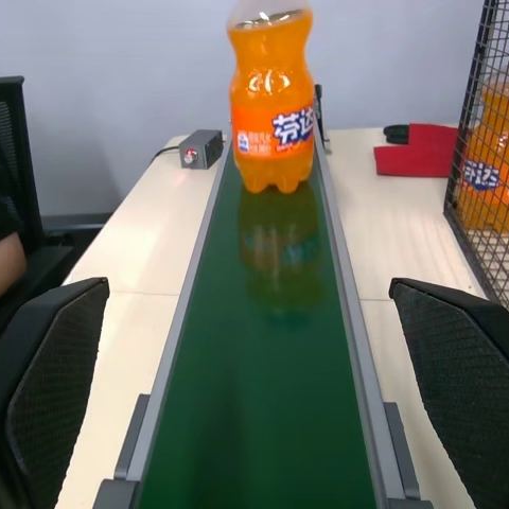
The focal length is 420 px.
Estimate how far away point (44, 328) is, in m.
0.069
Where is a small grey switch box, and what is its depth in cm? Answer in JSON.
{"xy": [203, 147], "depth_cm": 55.6}
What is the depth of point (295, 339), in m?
0.194
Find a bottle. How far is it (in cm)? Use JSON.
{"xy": [268, 31], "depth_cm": 27.8}
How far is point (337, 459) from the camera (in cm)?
14.5
